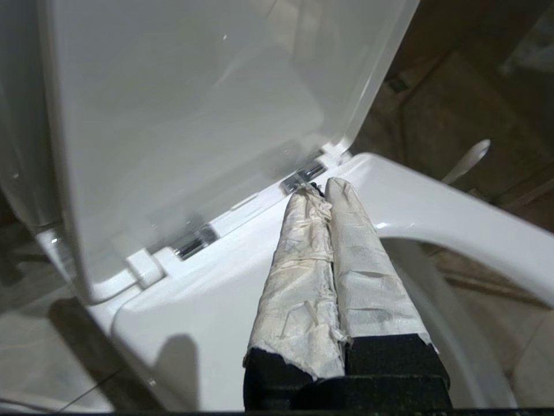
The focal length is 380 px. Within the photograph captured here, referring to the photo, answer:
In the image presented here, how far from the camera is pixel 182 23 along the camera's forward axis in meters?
0.23

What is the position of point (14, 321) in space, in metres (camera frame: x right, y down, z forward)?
(-0.461, 0.199, 0.670)

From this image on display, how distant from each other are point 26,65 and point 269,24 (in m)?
0.16

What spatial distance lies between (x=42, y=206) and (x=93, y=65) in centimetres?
16.3

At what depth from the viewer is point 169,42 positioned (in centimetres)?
23.0

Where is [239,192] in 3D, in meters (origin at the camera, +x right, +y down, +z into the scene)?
(-0.040, -0.017, 0.417)

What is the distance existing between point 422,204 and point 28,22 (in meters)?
0.40

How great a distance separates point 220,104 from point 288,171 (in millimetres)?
188

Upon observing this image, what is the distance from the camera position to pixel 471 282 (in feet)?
3.38

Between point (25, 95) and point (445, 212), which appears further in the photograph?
point (445, 212)

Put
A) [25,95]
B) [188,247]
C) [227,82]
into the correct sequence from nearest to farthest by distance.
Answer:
[25,95] < [227,82] < [188,247]

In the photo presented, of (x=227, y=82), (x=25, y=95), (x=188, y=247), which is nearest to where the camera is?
(x=25, y=95)

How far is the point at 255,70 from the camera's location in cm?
30.1

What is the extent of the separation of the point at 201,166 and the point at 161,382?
0.19m

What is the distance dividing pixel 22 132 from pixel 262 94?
17.9 cm

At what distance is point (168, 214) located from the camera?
13.57 inches

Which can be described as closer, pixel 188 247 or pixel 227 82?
pixel 227 82

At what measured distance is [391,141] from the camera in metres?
1.19

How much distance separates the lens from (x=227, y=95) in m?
0.30

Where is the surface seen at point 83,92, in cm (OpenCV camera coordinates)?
(-10.6, -6.3, 21.1)

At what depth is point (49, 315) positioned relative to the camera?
2.263ft

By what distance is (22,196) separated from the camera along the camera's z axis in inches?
11.50

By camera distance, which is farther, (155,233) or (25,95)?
(155,233)
